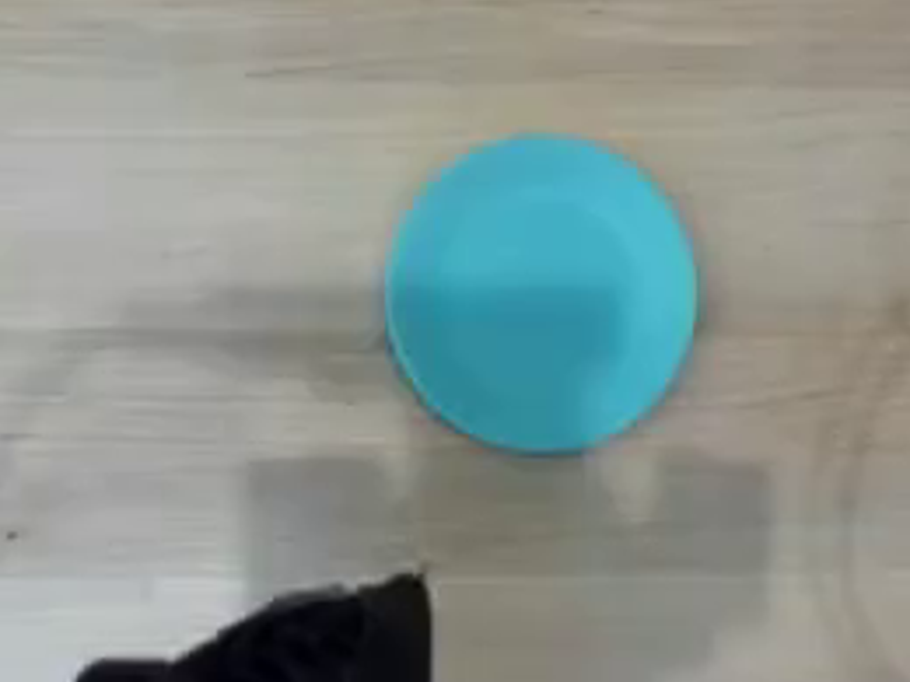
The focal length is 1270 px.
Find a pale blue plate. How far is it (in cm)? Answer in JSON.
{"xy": [537, 271], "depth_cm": 47.2}
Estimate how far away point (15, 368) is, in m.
0.467
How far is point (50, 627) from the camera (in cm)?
47.5
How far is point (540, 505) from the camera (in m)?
0.484
